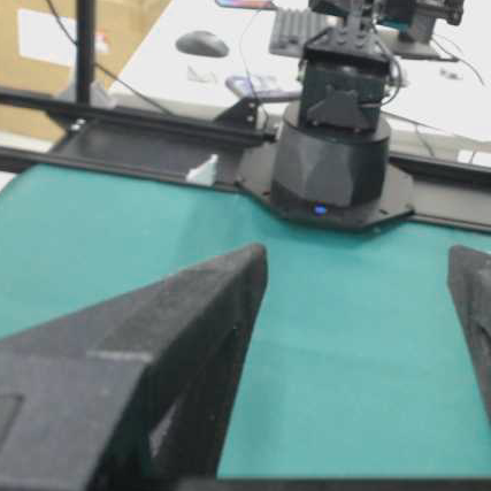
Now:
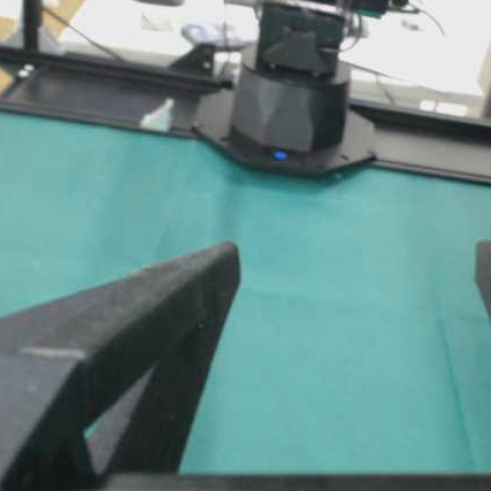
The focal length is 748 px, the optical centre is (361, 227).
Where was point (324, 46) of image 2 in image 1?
[366, 102]
